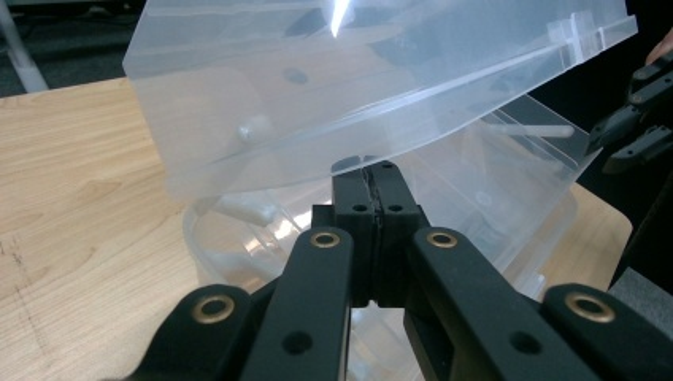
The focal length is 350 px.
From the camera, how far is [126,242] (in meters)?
0.30

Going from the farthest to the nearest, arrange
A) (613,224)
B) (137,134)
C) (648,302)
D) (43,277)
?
(648,302), (613,224), (137,134), (43,277)

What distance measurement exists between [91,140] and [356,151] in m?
0.38

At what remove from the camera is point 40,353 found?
0.24 m

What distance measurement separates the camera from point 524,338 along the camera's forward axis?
52 millimetres

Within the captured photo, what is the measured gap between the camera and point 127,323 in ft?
0.85

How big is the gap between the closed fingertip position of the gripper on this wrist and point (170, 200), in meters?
0.29

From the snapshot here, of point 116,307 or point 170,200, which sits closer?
point 116,307

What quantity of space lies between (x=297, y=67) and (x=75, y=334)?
10.59 inches

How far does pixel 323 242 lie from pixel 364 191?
0.02m

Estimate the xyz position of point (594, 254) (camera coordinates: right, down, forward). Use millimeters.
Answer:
(327, 81, 434)

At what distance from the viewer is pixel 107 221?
0.31 meters

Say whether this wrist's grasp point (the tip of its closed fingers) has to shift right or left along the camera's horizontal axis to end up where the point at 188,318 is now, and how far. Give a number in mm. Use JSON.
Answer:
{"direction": "left", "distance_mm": 34}

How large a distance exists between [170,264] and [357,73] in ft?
0.87

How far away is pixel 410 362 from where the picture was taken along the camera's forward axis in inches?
11.37

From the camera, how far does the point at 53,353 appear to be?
238 millimetres

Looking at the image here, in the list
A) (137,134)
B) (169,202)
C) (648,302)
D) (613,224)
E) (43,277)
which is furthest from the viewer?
(648,302)

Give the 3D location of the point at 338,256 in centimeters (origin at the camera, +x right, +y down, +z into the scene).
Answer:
(0.0, 1.4, 7.1)

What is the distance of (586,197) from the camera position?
0.52 m

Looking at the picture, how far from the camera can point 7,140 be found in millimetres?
346

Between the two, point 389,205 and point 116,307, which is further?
point 116,307

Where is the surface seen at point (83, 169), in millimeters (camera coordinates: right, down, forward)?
(-256, -22, 345)

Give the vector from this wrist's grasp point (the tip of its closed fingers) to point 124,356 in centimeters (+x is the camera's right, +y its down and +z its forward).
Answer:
(-16.2, 11.2, 13.2)

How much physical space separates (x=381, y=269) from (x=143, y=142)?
0.39m

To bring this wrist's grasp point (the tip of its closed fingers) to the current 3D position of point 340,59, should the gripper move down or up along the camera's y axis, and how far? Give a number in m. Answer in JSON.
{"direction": "up", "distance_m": 0.047}
